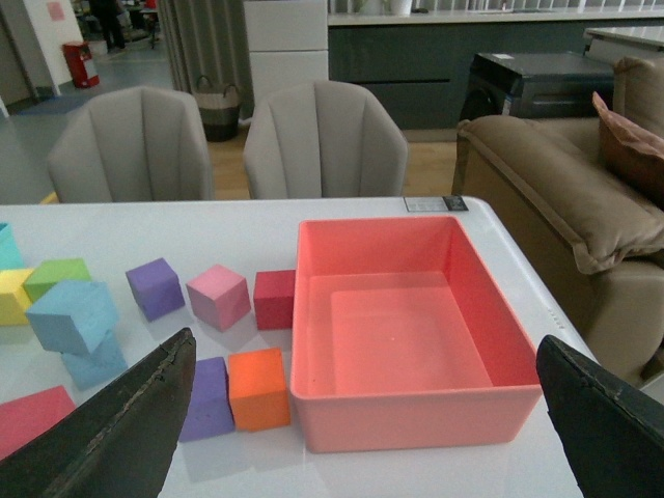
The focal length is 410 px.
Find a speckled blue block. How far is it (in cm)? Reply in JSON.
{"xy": [73, 316], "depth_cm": 43.2}
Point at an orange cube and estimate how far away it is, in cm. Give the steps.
Position in the image: (256, 378)
Opposite edges: (251, 352), (263, 429)
Span in pixels = sqrt((263 - 251)^2 + (429 - 352)^2) = 78 px
True span: about 8.2 cm
Distance from the camera = focal length * true span / span in pixels = 410 * 8.2 / 78 = 43.1 cm
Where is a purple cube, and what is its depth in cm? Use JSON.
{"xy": [209, 419], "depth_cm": 42.2}
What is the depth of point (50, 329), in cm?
44.3
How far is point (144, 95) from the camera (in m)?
1.140
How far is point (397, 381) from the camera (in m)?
0.495
